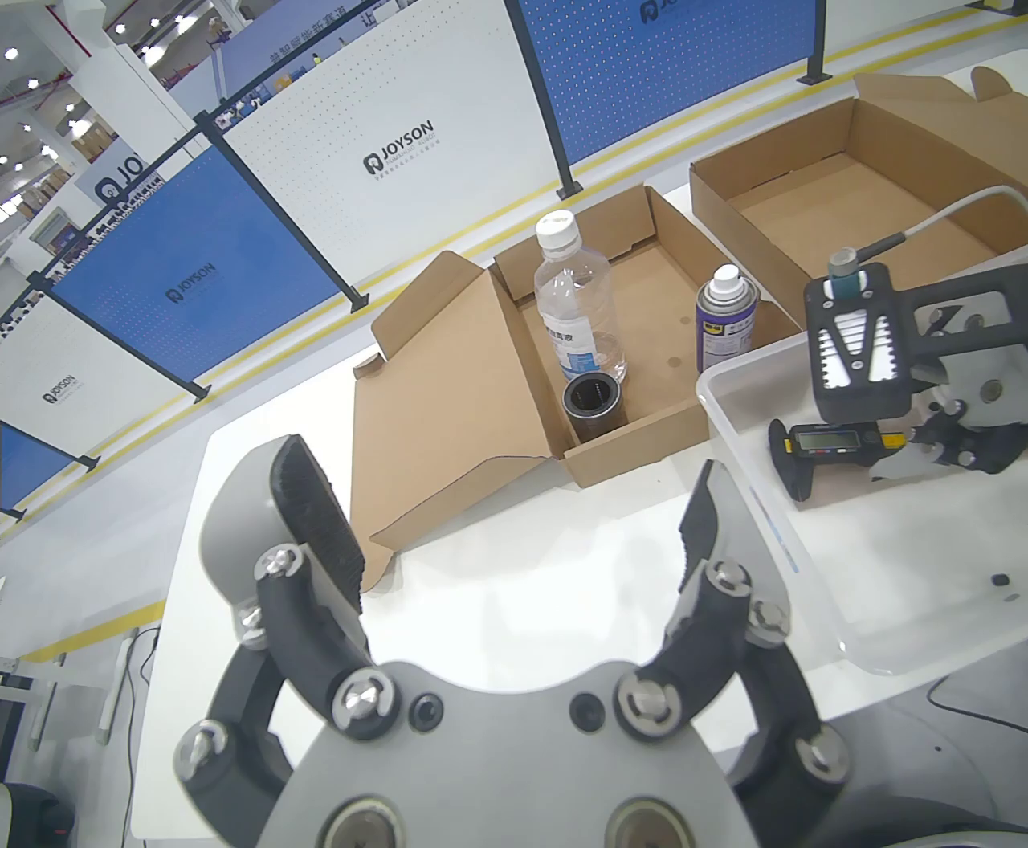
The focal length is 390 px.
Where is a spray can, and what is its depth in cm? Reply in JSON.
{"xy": [726, 301], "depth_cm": 28.8}
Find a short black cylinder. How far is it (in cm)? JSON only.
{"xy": [605, 410], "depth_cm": 31.7}
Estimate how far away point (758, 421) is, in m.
0.32
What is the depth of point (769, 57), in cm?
181.4
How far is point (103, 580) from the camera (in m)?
2.21
